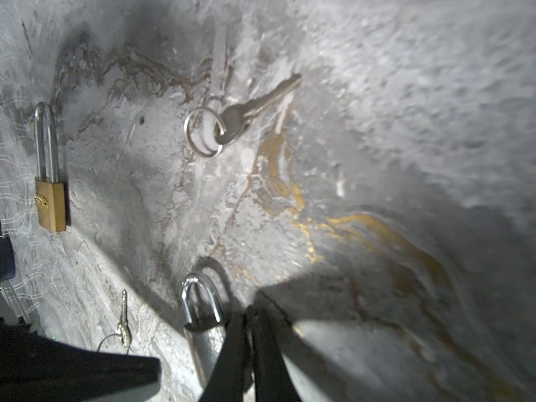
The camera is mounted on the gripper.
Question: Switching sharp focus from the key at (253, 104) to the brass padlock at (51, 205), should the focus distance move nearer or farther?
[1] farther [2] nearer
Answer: 1

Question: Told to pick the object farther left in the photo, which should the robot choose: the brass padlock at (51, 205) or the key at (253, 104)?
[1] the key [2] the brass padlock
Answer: 2

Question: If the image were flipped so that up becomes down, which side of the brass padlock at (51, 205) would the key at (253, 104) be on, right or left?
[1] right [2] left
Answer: 1

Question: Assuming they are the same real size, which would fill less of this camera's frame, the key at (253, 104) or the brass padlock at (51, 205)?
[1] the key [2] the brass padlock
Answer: 2

